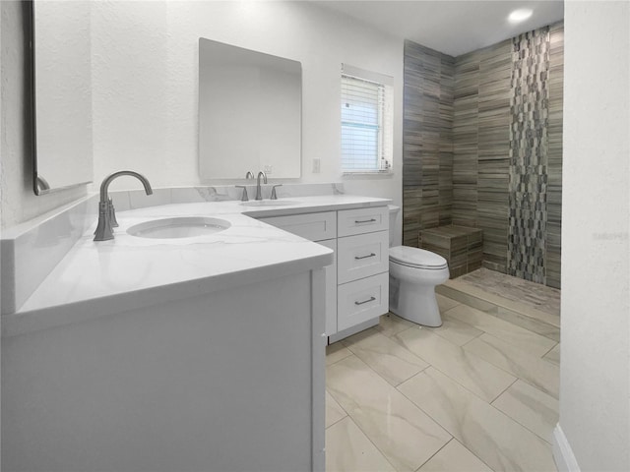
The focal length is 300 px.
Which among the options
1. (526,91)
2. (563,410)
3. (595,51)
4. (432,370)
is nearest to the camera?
(595,51)

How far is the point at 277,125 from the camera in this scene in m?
2.18

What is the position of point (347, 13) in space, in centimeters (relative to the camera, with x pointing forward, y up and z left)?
(242, 178, -26)

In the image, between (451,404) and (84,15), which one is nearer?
(84,15)

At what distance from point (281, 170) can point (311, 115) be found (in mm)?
514

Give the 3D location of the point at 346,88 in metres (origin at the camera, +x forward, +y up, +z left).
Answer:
(2.55, 1.24, -0.26)

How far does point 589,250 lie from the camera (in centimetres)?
92

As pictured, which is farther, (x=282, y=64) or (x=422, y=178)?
(x=422, y=178)

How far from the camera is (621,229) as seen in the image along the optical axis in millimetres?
796

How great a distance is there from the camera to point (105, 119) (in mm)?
1569

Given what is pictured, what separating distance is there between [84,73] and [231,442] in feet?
3.98

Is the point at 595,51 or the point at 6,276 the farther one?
the point at 595,51

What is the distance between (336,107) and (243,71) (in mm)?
787

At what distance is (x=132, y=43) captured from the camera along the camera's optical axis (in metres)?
1.63

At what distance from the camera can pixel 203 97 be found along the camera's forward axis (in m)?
1.89

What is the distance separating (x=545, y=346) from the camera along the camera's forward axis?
1913 mm

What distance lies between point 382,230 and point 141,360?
5.71 ft

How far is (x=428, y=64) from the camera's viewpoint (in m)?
3.06

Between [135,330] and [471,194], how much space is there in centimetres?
348

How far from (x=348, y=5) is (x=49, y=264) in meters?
2.63

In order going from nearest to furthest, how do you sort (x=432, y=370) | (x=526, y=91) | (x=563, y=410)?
1. (x=563, y=410)
2. (x=432, y=370)
3. (x=526, y=91)

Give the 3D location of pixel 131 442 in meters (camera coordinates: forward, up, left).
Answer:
(0.52, -0.35, 0.32)

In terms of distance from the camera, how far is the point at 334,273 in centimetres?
183
